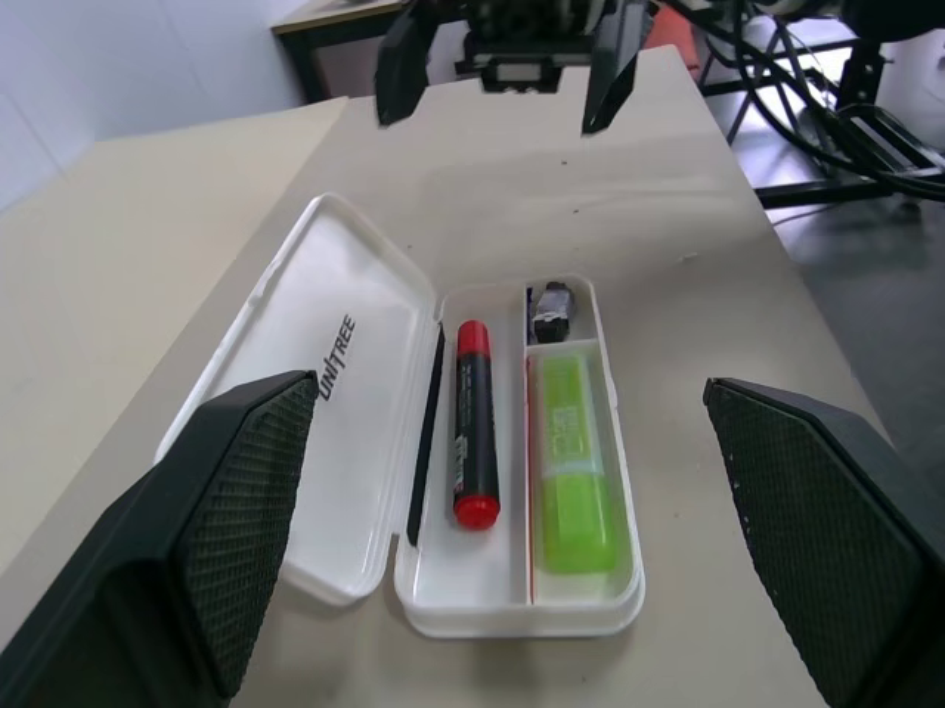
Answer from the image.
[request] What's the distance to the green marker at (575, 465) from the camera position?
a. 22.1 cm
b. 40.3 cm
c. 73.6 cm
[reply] a
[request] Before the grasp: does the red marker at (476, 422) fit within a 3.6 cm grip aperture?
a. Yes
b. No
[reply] a
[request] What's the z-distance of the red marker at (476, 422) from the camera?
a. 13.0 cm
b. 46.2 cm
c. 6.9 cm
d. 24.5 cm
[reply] d
